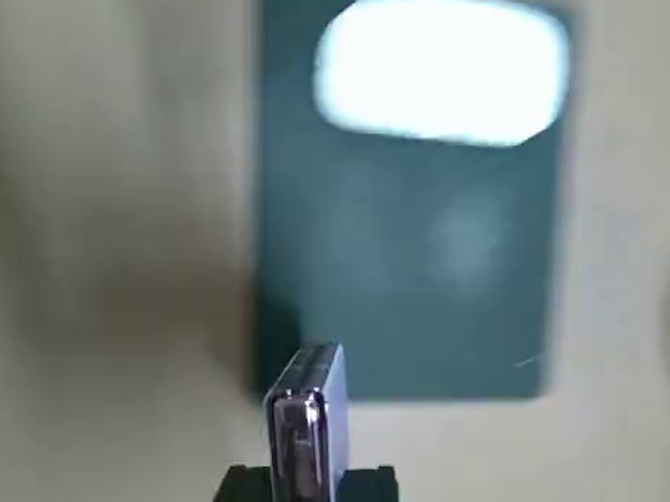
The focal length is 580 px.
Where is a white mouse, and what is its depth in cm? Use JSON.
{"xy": [443, 66], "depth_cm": 27.0}
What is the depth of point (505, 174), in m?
0.284
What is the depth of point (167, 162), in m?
0.264
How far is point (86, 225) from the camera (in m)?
0.264
